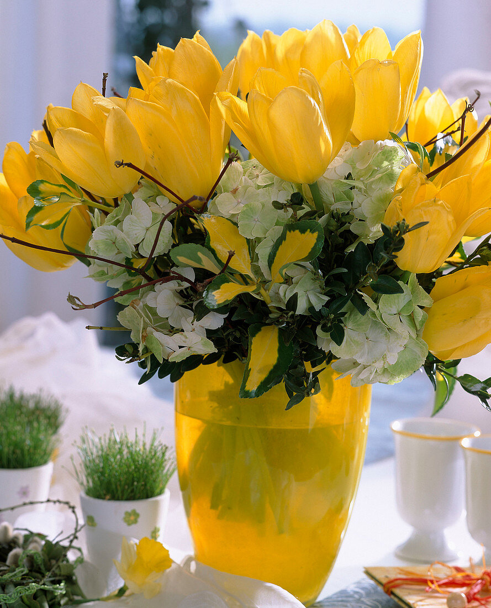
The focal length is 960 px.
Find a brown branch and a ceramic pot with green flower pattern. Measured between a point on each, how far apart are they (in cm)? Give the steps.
Brown branch: pixel (168, 278), depth ≈ 66.8 cm
Ceramic pot with green flower pattern: pixel (120, 524), depth ≈ 82.3 cm
Gap across the image ≈ 21.3 cm
Depth gap = 82.3 - 66.8 = 15.5 cm
Straight-line distance = √(gap across the image² + depth gap²) = √(21.3² + 15.5²) = 26.3 cm
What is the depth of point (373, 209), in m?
0.652
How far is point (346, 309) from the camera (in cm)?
66.4
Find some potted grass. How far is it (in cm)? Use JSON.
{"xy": [122, 490], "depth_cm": 84.7}
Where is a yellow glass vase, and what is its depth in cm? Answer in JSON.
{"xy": [268, 475], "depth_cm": 73.7}
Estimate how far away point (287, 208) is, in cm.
65.1
